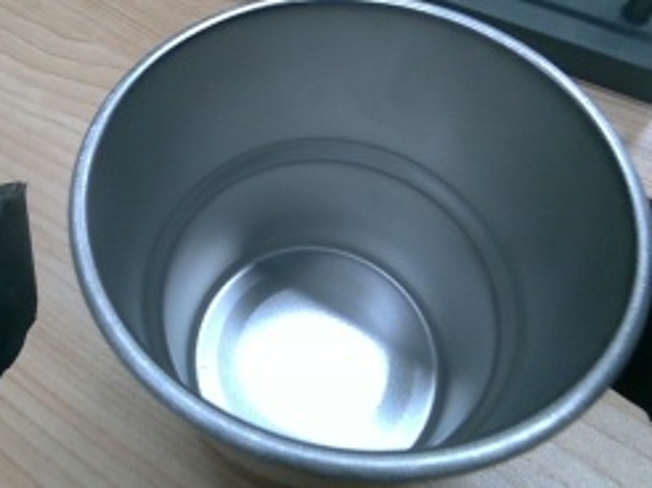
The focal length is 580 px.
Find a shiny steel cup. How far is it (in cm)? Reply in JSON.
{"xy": [361, 229], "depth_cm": 13.0}
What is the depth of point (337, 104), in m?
0.107
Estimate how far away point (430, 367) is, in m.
0.129
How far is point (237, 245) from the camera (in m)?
0.136
